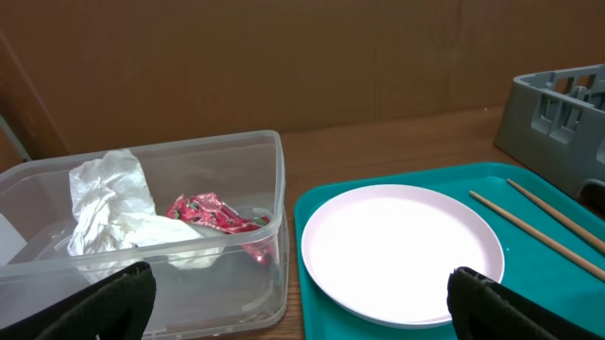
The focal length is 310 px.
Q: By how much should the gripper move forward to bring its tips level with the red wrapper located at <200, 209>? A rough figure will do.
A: 23 cm.
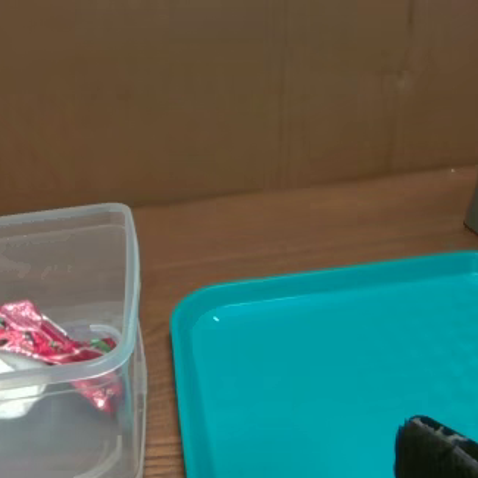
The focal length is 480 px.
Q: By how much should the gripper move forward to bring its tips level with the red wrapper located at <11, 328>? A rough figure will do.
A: 22 cm.
